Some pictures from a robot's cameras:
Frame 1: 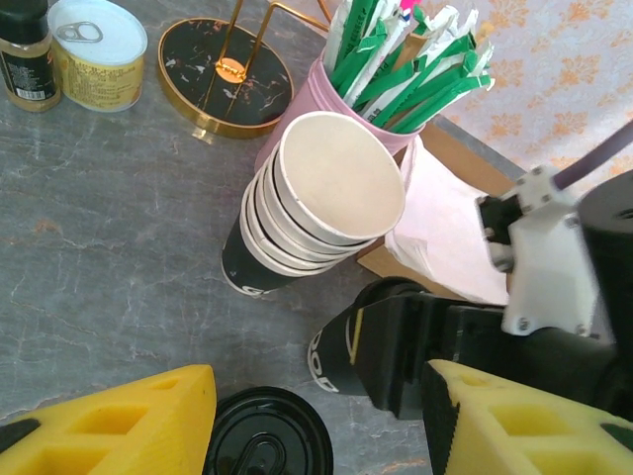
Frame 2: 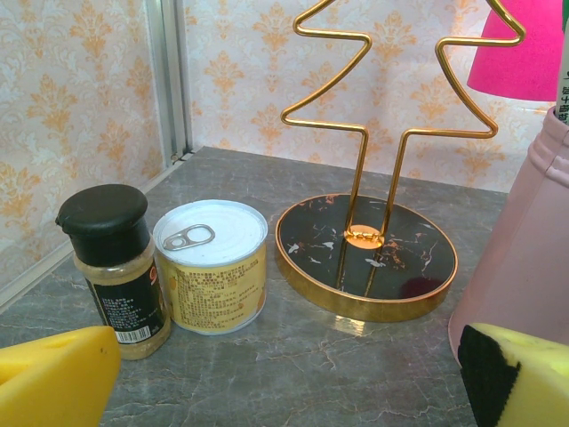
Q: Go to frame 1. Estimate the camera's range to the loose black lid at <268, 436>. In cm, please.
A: 26.1 centimeters
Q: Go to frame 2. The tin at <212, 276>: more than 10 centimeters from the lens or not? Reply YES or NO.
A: YES
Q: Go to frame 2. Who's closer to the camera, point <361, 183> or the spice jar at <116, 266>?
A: The spice jar at <116, 266>
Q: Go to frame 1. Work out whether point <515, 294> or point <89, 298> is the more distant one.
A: Point <89, 298>
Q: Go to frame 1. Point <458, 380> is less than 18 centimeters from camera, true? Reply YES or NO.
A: YES
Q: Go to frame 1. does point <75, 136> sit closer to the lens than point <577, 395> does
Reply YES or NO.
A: NO
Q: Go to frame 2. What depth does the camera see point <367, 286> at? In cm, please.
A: 25.6 centimeters
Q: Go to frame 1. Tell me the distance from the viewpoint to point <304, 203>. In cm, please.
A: 32.5 centimeters
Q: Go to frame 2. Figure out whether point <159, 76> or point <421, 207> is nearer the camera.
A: Point <421, 207>
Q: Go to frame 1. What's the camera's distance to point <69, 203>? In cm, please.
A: 32.4 centimeters
